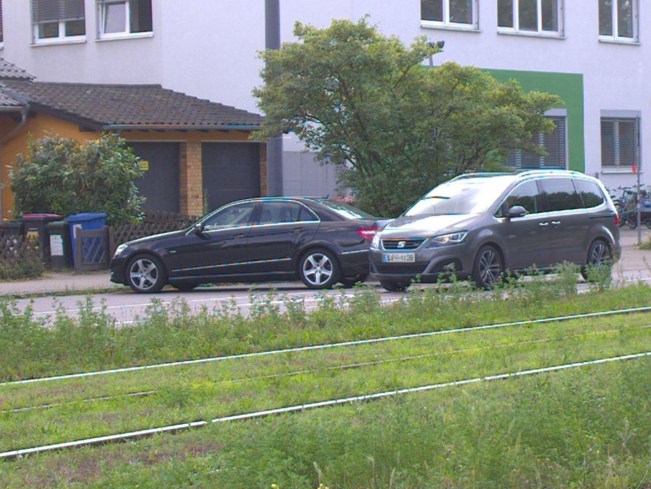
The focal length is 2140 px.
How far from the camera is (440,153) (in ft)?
126

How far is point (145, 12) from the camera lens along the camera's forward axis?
2275 inches

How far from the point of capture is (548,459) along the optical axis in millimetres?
9478

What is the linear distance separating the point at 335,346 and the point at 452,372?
324 cm

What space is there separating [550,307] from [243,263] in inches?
448

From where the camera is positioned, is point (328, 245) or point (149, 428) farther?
point (328, 245)

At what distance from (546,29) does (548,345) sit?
137ft

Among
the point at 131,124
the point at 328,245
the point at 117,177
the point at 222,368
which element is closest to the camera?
the point at 222,368

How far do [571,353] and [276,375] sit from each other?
2.99 m

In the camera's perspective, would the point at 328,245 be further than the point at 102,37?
No

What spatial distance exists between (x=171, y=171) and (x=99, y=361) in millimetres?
30573

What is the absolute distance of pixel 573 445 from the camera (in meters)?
9.52

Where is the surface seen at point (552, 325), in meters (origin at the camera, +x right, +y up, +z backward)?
(2.25, -0.80, -21.19)

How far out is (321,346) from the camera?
19.2 m

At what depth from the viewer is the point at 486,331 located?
67.2 ft

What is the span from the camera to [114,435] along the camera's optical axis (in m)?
12.7

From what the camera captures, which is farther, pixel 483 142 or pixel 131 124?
pixel 131 124

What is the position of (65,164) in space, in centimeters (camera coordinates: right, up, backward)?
(-495, 152, -4083)

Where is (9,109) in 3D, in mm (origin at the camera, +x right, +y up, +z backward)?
(-6800, 2887, -46150)

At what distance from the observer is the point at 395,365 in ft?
55.2

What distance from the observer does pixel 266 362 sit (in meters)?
17.6

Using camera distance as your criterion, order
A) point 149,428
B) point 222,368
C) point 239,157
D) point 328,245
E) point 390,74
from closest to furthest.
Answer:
1. point 149,428
2. point 222,368
3. point 328,245
4. point 390,74
5. point 239,157

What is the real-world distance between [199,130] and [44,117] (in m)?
3.58
